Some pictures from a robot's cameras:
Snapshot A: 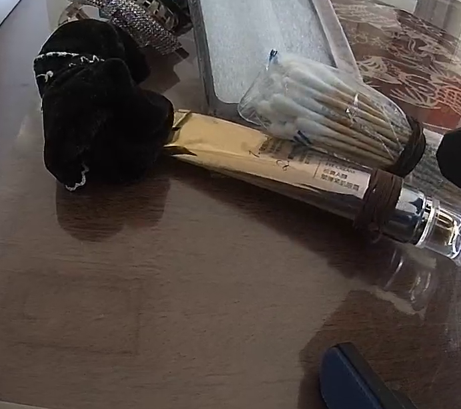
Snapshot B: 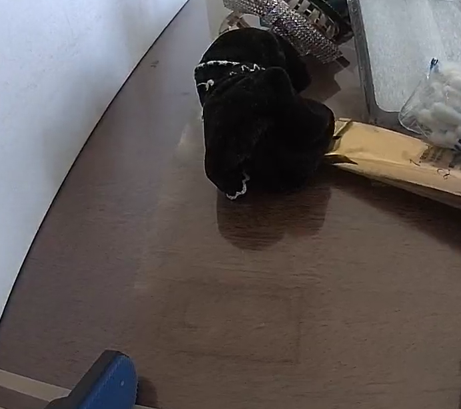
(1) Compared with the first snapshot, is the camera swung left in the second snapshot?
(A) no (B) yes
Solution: B
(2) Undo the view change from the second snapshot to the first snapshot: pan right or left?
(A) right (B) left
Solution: B
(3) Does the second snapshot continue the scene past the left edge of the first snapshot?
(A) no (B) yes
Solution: B
